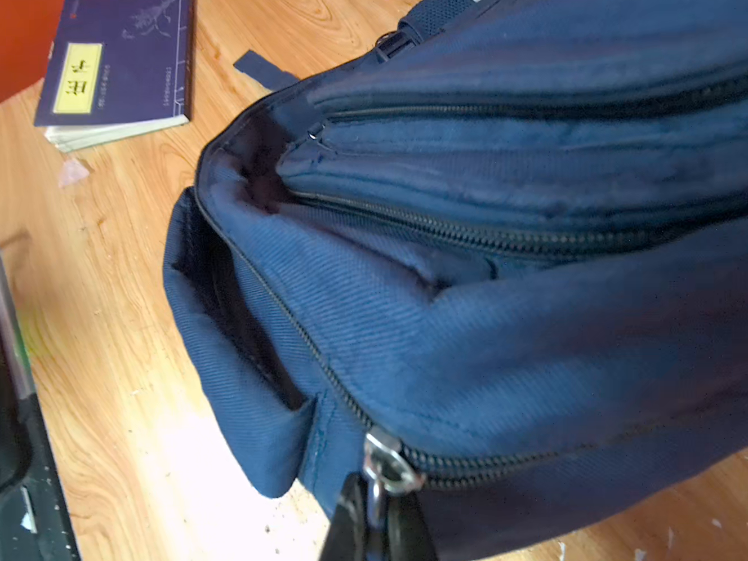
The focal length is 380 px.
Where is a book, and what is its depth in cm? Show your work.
Position in the image: (118, 58)
Edges: (46, 73), (191, 66)
Apparent size = √((191 - 46)² + (73 - 66)²) = 145 px
True size ≈ 13.9 cm
Distance from the camera = focal length × true size / apparent size = 380 × 13.9 / 145 = 36.4 cm
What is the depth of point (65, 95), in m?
0.365
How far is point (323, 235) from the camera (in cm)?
11.1
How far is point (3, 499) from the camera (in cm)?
26.1
